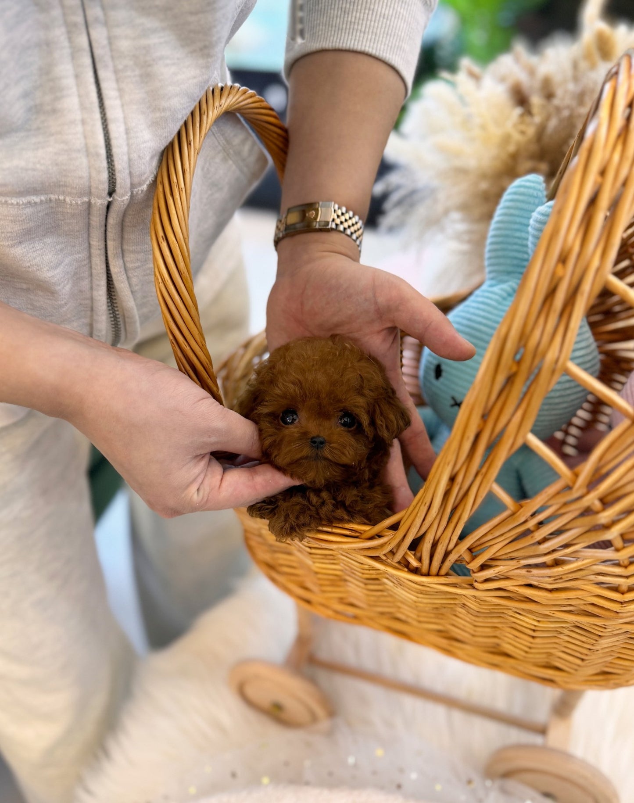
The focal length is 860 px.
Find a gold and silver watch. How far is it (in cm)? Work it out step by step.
Position in the image: (319, 221)
Endpoints: (277, 221), (362, 221)
Size in the image = 362 - 277 = 85 px
Actual size ~ 5.8 cm
Distance = focal length * actual size / size in the image = 860 * 5.8 / 85 = 58.7 cm
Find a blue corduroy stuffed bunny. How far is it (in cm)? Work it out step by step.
Position in the image: (482, 326)
Endpoints: (463, 567), (514, 181)
Size in the image = sqrt((514 - 463)**2 + (567 - 181)**2) = 389 px
Actual size ~ 29.8 cm
Distance = focal length * actual size / size in the image = 860 * 29.8 / 389 = 65.9 cm
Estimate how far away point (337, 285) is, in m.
0.567
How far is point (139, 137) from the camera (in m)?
0.499
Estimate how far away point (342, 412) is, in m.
0.522
